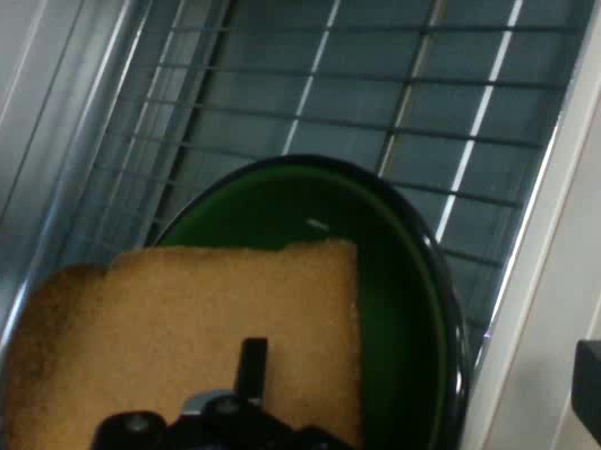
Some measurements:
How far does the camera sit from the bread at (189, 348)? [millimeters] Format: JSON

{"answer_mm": 263}

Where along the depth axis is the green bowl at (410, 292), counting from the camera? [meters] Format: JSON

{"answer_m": 0.237}

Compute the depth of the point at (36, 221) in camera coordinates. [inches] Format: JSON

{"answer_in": 17.7}

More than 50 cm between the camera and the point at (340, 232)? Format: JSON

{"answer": false}

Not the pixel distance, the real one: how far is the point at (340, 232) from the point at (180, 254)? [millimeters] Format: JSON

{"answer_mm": 67}

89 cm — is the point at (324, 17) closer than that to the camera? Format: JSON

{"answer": true}

